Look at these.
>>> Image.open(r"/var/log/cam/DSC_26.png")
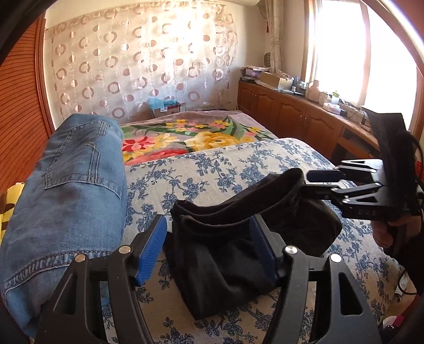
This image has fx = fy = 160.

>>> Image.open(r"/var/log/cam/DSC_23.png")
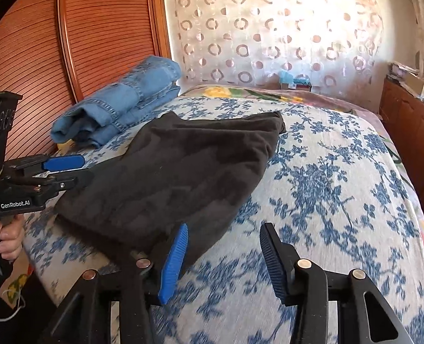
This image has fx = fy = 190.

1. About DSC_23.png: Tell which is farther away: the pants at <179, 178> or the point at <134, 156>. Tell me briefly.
The point at <134, 156>, by depth.
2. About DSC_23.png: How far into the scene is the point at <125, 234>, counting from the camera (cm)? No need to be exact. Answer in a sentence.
Its depth is about 15 centimeters.
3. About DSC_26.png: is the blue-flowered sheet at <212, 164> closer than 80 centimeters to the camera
yes
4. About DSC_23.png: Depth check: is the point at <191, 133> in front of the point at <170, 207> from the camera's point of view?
no
